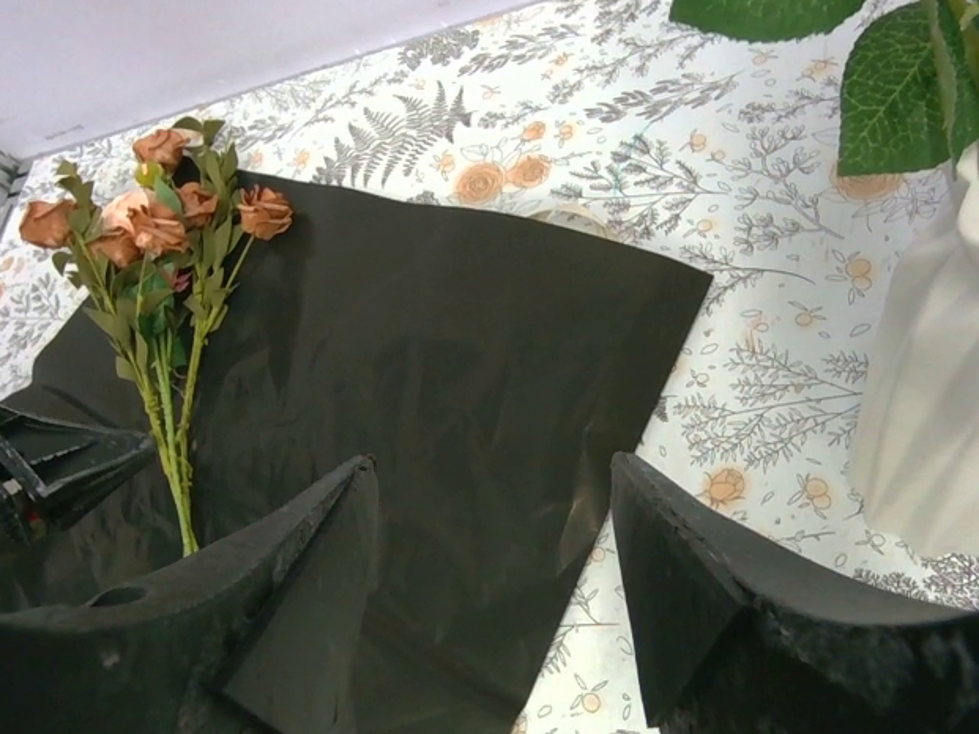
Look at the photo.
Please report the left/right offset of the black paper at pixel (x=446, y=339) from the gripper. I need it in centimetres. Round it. Centering the tool tip on the black paper at pixel (x=446, y=339) calls for a sideways translation of 3 centimetres to the left.
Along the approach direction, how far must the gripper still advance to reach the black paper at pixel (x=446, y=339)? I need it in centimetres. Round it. Counting only the direction the gripper points, the black paper at pixel (x=446, y=339) is ahead of the jaw tips by 24 centimetres.
